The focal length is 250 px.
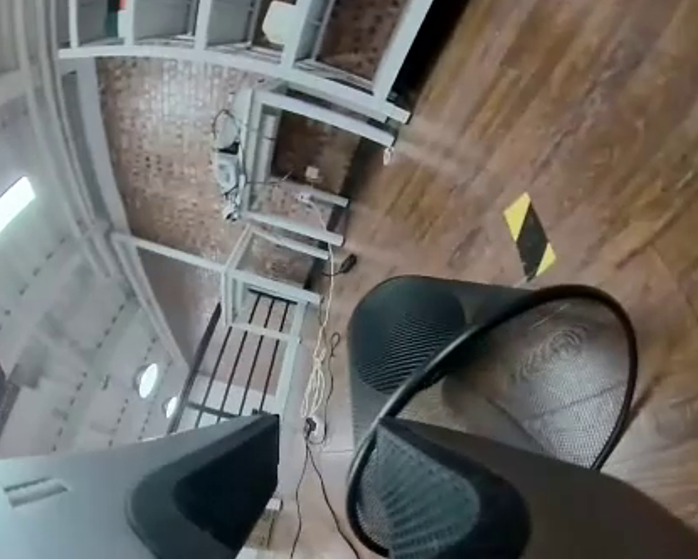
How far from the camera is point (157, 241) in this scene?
7.662 ft

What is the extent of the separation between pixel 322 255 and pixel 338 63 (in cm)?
127.5

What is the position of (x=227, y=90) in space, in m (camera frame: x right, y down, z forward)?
(-0.748, -1.226, 1.341)

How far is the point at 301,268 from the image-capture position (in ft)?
8.053

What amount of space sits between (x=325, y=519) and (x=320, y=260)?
1934 millimetres

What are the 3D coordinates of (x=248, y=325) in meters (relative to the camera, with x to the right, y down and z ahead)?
(-0.856, 0.388, 2.041)

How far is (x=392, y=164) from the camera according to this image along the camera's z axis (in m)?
1.041

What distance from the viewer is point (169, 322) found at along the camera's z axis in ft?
11.754

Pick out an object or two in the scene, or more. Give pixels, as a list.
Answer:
- wastebasket (560, 361)

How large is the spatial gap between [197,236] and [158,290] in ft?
4.609

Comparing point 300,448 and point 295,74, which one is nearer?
point 295,74

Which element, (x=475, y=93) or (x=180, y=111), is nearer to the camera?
(x=475, y=93)

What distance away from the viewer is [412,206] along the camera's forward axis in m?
0.729

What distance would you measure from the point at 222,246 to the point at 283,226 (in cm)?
119.1

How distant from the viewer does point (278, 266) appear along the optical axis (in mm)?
2474

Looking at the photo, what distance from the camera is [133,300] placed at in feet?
9.991

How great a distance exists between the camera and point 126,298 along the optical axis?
2.993 metres

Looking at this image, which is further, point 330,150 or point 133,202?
point 133,202
